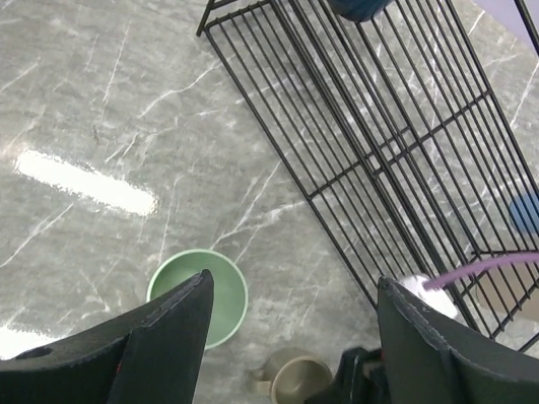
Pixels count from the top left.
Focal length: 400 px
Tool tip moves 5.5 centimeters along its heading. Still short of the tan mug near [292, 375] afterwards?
yes
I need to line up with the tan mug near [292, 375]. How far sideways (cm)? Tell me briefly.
1.3 centimeters left, approximately.
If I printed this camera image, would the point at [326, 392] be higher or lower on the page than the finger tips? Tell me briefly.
In the camera image, the point at [326, 392] appears lower than the finger tips.
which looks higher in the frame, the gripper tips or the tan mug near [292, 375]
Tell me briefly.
In the frame, the gripper tips appear higher than the tan mug near [292, 375].
